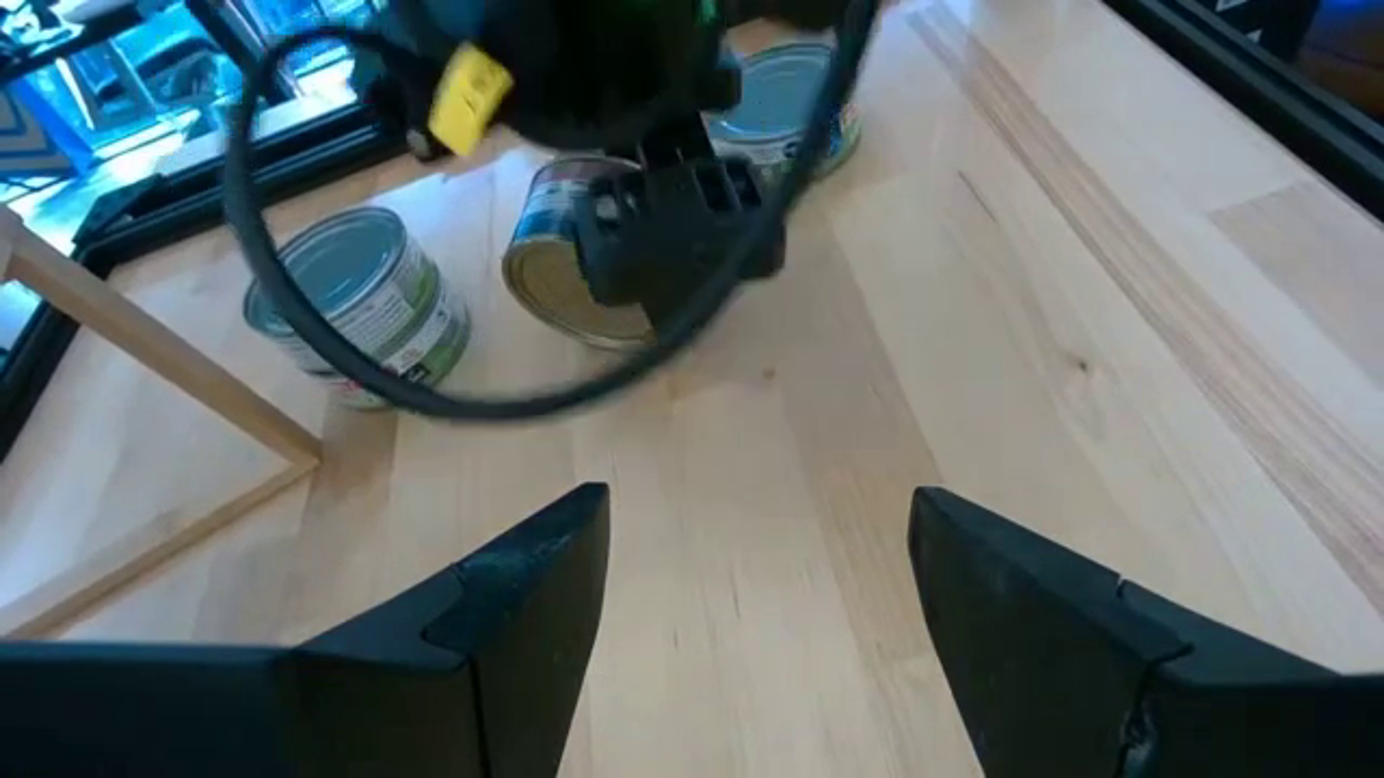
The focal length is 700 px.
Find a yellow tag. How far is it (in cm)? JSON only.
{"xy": [470, 91], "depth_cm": 19.6}
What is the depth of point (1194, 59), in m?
0.336
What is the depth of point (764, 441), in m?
0.281
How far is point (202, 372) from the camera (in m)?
0.297
